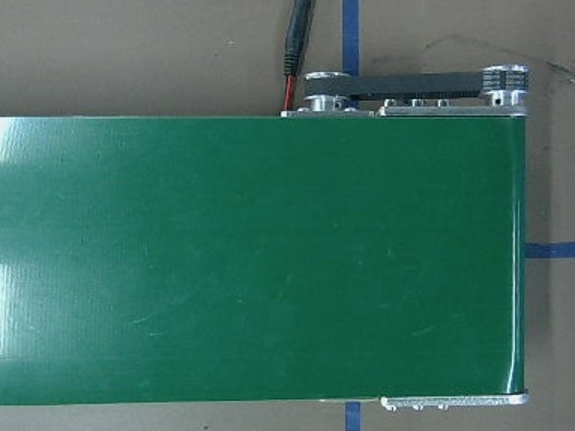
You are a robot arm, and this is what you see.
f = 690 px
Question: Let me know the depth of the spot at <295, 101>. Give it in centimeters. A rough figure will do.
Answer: Around 42 centimeters.

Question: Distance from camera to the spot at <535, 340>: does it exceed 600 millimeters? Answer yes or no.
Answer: no

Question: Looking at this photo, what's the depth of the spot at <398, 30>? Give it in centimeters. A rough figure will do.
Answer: Roughly 42 centimeters.

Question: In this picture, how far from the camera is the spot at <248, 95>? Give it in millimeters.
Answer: Somewhere near 426 millimeters.

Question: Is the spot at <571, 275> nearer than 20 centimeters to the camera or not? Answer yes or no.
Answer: no

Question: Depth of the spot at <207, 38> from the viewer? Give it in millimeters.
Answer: Roughly 426 millimeters.

